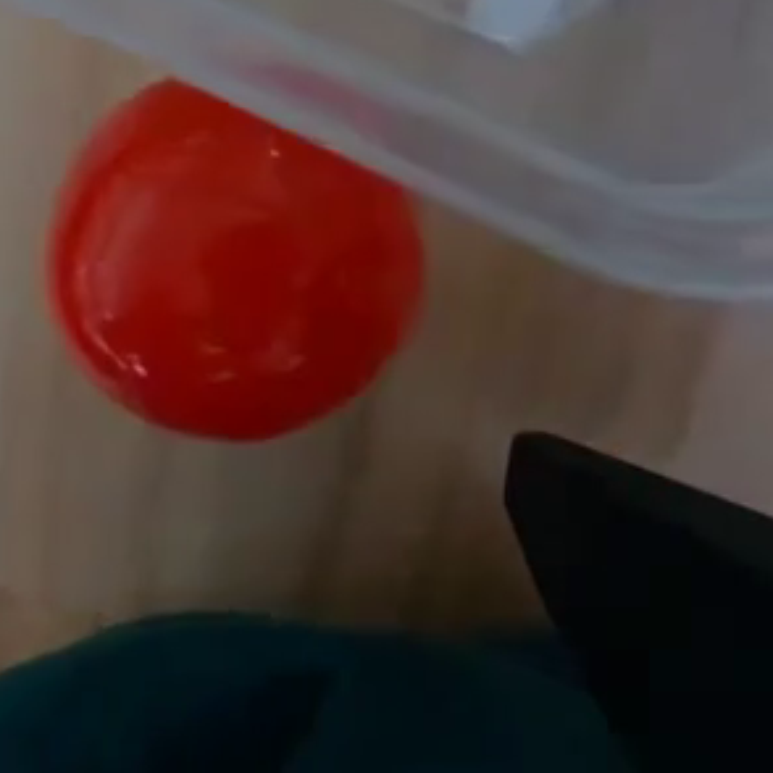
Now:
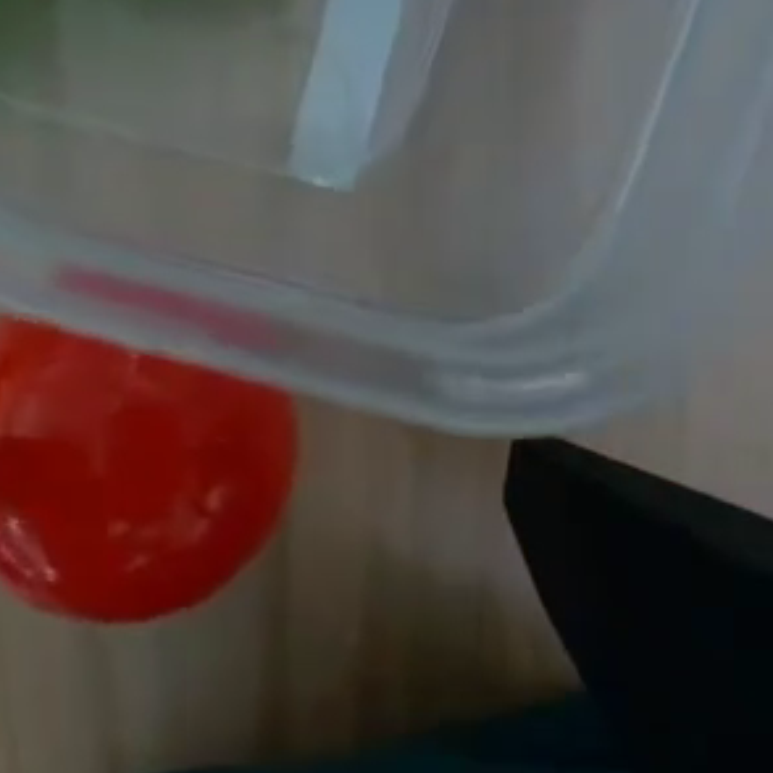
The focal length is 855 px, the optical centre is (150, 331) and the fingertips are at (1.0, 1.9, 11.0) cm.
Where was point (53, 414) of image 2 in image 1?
[165, 217]
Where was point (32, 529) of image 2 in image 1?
[127, 326]
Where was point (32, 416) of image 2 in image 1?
[144, 215]
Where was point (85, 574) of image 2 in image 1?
[172, 378]
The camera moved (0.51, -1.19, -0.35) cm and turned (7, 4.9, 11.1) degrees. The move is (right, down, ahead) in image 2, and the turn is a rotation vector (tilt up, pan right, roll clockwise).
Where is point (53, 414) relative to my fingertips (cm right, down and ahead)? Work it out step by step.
In image 1: (165, 217)
Lens distortion: small
Without the rotation = (165, 217) rotated by (-7, -4.9, -11.1) degrees = (80, 328)
Shift in y = 328 - 414 = -86 px
Pixels from centre = 328 - 331 = -3 px
Depth = (focal length · move down - pixels from centre · move ahead) / shift = (855 · (-1.19) - (-3) · (-0.35)) / (-86) = (-1017.45 - 1.05) / (-86) = -1018.5 / (-86) = 11.8 cm
Right of the camera = (x - centre x) · depth / focal length = (53 - 150) · 11.8 / 855 = -1.3 cm
Down from the camera = (y - centre y) · depth / focal length = (414 - 331) · 11.8 / 855 = 1.1 cm
From the fingertips = (right, down, depth) - fingertips = (-1.3, 1.1, 11.8) - (1.0, 1.9, 11.0) = (-2.3, -0.8, 0.8) cm
Would closing now pinch that exact spot? maybe
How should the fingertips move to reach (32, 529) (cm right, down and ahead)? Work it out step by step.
In image 1: (127, 326)
Lens distortion: small
Without the rotation = (127, 326) rotated by (-7, -4.9, -11.1) degrees = (63, 442)
Shift in y = 442 - 529 = -87 px
Pixels from centre = 442 - 331 = 111 px
Depth = (focal length · move down - pixels from centre · move ahead) / shift = (855 · (-1.19) - 111 · (-0.35)) / (-87) = (-1017.45 - (-38.85)) / (-87) = -978.6 / (-87) = 11.2 cm
Right of the camera = (x - centre x) · depth / focal length = (32 - 150) · 11.2 / 855 = -1.5 cm
Down from the camera = (y - centre y) · depth / focal length = (529 - 331) · 11.2 / 855 = 2.6 cm
From the fingertips = (right, down, depth) - fingertips = (-1.5, 2.6, 11.2) - (1.0, 1.9, 11.0) = (-2.5, 0.7, 0.2) cm
Would closing now pinch that exact spot? maybe
